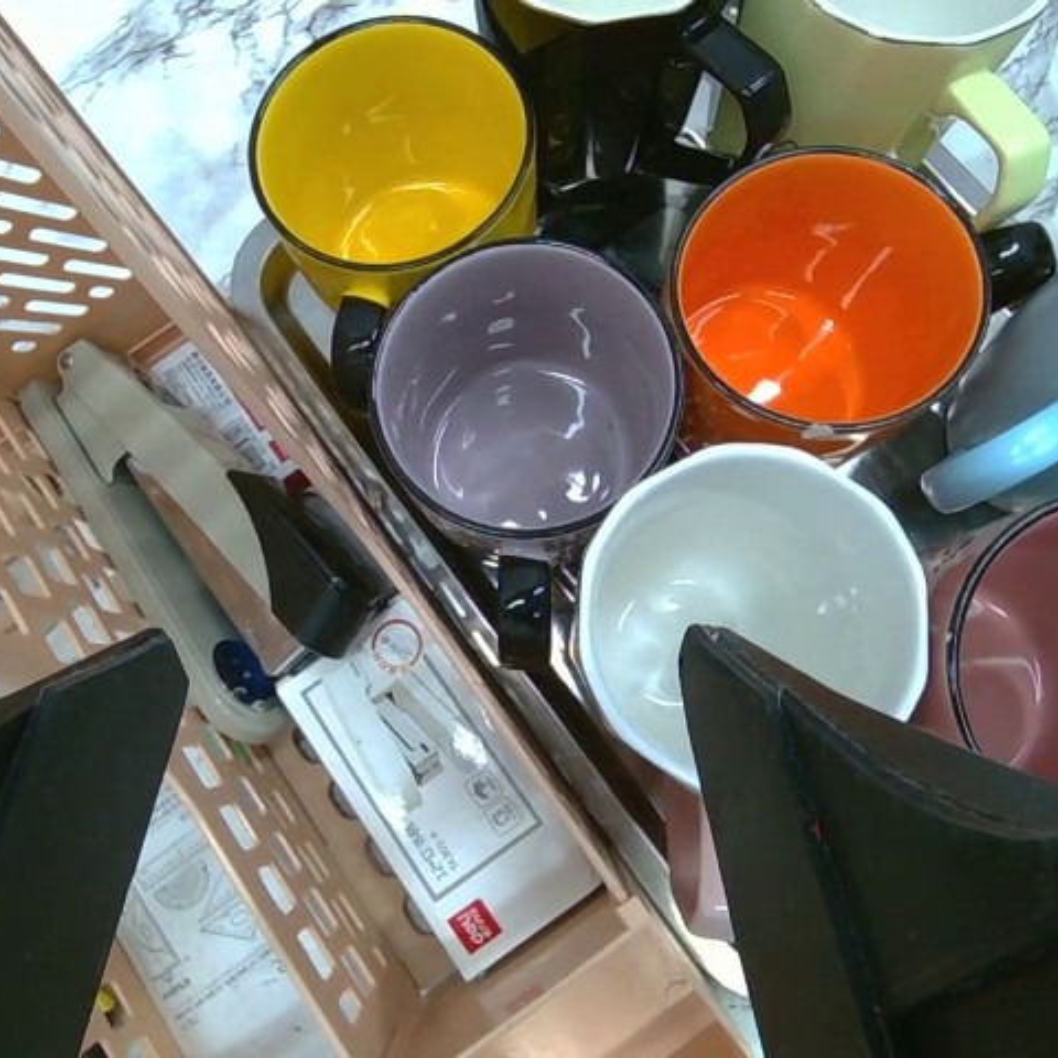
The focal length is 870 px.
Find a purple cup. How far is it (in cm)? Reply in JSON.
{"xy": [530, 375], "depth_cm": 32.0}
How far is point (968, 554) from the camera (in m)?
0.202
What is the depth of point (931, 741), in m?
0.093
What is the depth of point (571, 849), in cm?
26.3
